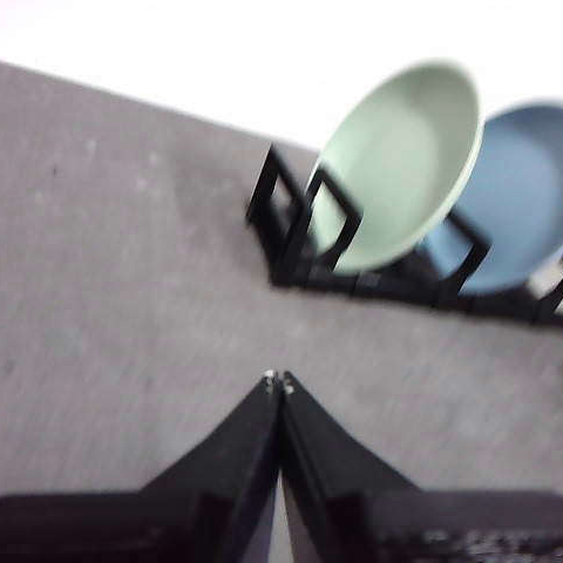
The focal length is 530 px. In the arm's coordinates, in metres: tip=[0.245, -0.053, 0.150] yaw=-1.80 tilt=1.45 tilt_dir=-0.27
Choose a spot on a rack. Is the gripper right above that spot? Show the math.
Rack: at (412, 287)
Going straight down, the gripper lands: below the picture
Gap right in the picture ~ 0.170 m
Gap up in the picture ~ 0.336 m
Picture right, in the arm's axes = (cos(yaw), sin(yaw)) = (cos(-1.80), sin(-1.80)) = (-0.227, -0.974)
Picture up, in the arm's axes = (-sin(yaw), cos(yaw)) = (0.974, -0.227)
Move = gap right * picture right + gap up * picture up = 0.170 * (-0.227, -0.974) + 0.336 * (0.974, -0.227) = (0.289, -0.242) m
New position = tip + move = (0.245, -0.053) + (0.289, -0.242) = (0.534, -0.295) m
Length of the move = sqrt(0.289**2 + (-0.242)**2) = 0.377 m
Lined up (within 0.02 m)? 0.377 >= 0.02, so no
